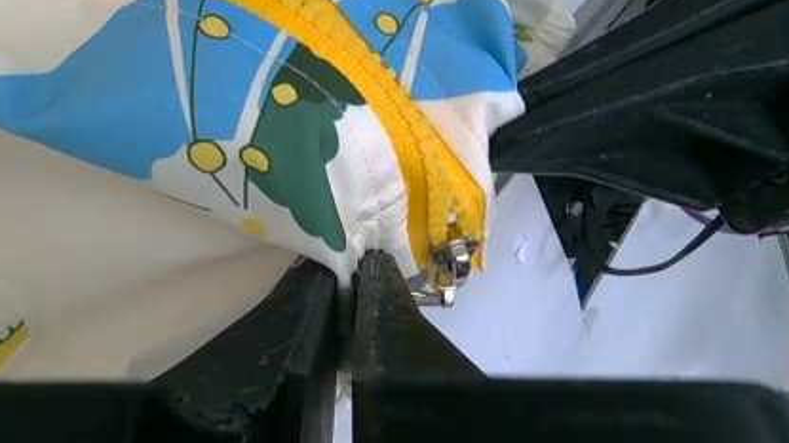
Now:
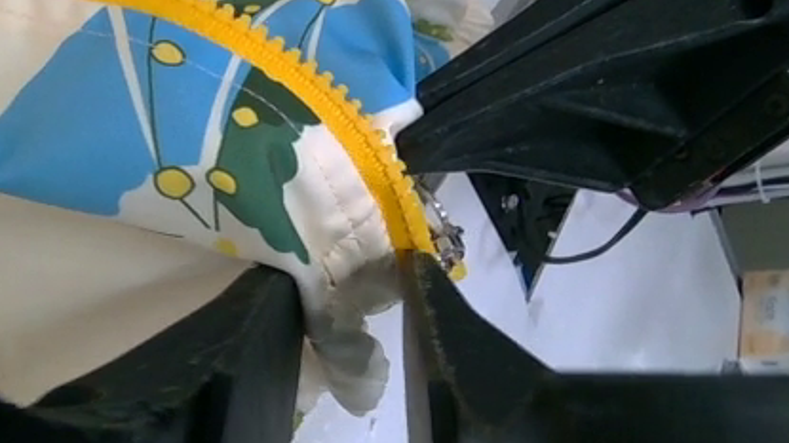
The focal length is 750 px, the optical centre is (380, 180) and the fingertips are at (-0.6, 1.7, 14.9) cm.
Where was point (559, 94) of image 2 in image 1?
[666, 104]
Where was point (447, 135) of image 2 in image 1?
[548, 136]
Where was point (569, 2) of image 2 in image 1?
[686, 11]
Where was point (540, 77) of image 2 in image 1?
[650, 85]
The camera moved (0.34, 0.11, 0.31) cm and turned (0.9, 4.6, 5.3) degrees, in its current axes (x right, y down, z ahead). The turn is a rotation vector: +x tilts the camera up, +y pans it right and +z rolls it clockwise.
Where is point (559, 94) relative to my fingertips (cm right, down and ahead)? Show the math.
Same point in image 1: (666, 104)
Lens distortion: too large to triangulate
Depth ≈ 16.1 cm
Right of the camera = (x − centre x) × depth / focal length = (559 − 380) × 16.1 / 750 = 3.8 cm
Down from the camera = (y − centre y) × depth / focal length = (94 − 180) × 16.1 / 750 = -1.8 cm
Offset = (right, down, depth) − fingertips = (3.8, -1.8, 16.1) − (-0.6, 1.7, 14.9) = (4.4, -3.5, 1.2) cm
Is that point where the fingertips would close? no
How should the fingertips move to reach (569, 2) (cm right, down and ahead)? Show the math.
Same point in image 1: (686, 11)
Lens distortion: too large to triangulate
Depth ≈ 15.5 cm
Right of the camera = (x − centre x) × depth / focal length = (569 − 380) × 15.5 / 750 = 3.9 cm
Down from the camera = (y − centre y) × depth / focal length = (2 − 180) × 15.5 / 750 = -3.7 cm
Offset = (right, down, depth) − fingertips = (3.9, -3.7, 15.5) − (-0.6, 1.7, 14.9) = (4.5, -5.4, 0.6) cm
Is that point where the fingertips would close? no
